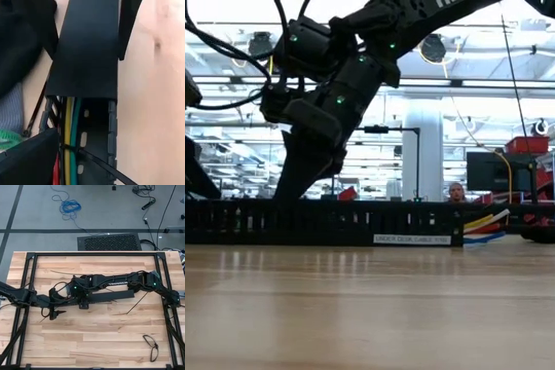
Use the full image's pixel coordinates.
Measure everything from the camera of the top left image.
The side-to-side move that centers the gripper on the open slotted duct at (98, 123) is 22 mm to the left.
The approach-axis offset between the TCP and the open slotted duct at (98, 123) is 48 mm.
